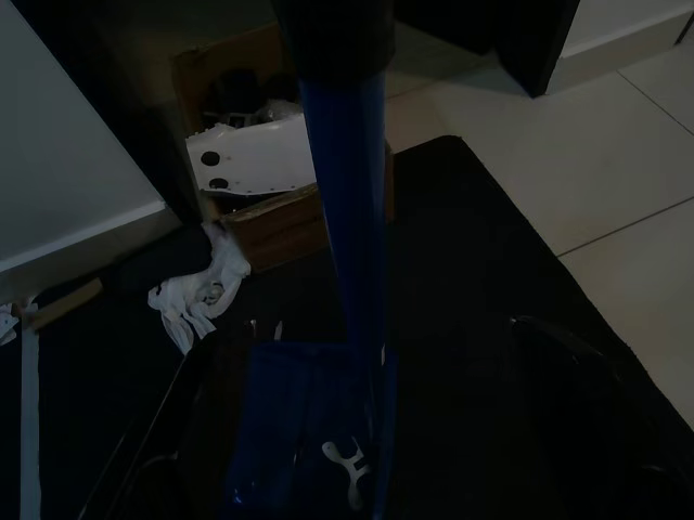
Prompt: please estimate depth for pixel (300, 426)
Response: approx. 62.1 cm

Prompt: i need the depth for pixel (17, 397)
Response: approx. 70.2 cm

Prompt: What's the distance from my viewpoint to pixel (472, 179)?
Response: approx. 81.4 cm

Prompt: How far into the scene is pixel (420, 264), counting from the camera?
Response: approx. 72.8 cm

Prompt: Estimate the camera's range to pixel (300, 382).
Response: approx. 65.0 cm

